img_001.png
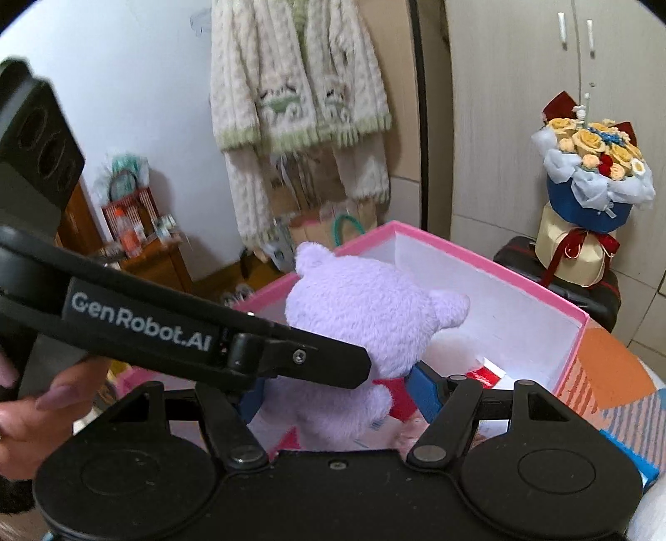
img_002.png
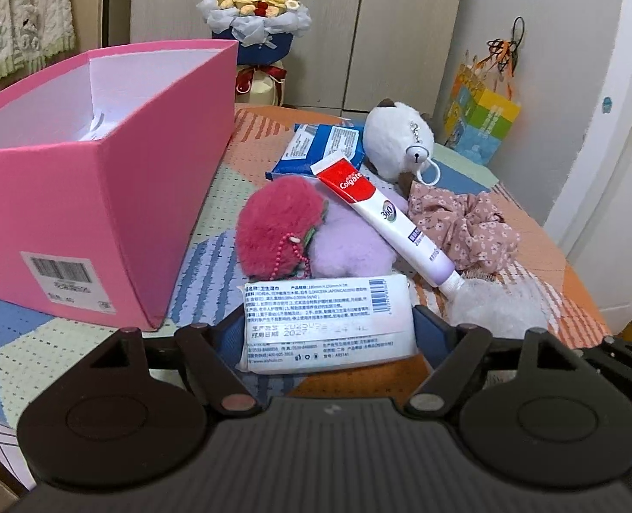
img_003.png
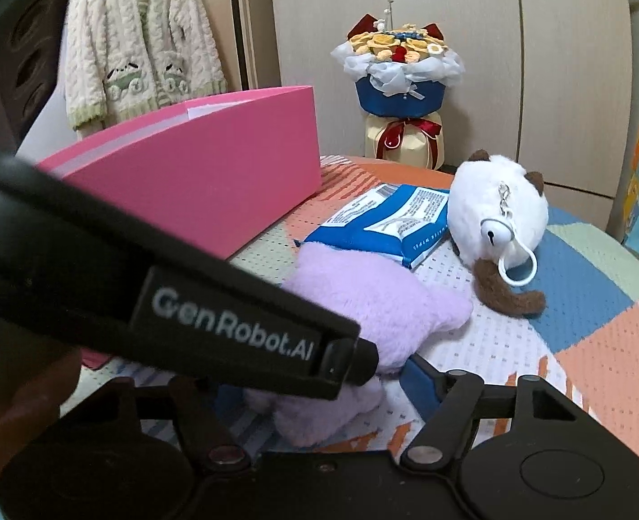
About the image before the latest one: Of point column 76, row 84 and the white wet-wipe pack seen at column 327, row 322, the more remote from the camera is point column 76, row 84.
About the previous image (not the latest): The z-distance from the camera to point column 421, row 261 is 199 millimetres.
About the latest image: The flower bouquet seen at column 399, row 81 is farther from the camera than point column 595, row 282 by 380 millimetres.
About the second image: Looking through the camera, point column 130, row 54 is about 277 millimetres away.
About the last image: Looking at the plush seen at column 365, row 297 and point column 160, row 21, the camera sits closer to the plush seen at column 365, row 297.
